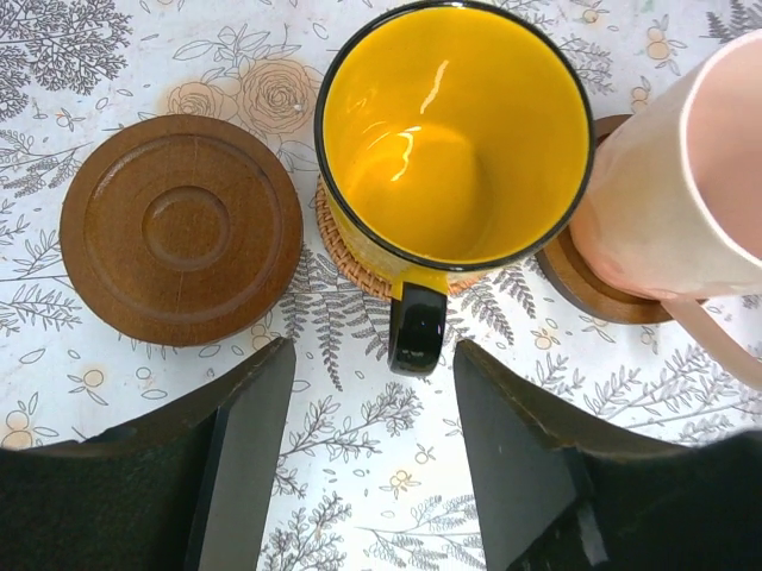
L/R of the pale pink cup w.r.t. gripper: Right.
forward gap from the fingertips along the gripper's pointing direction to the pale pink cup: 4 cm.
